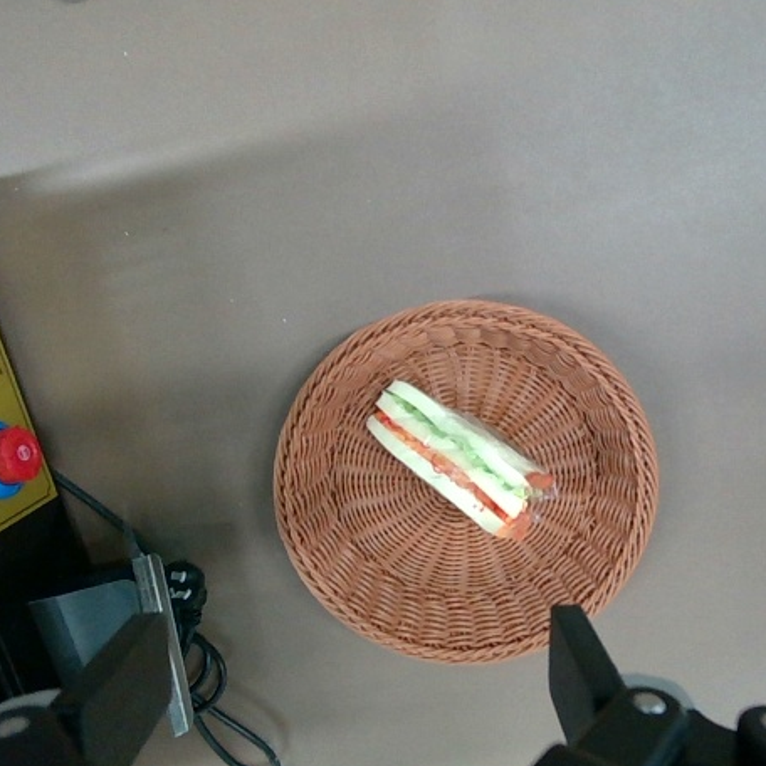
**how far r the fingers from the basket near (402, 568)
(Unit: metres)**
0.402

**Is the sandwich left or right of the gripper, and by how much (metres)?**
right by 0.041

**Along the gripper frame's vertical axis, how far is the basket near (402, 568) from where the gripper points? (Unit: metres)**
down by 0.157

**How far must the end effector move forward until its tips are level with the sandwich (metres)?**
0.267

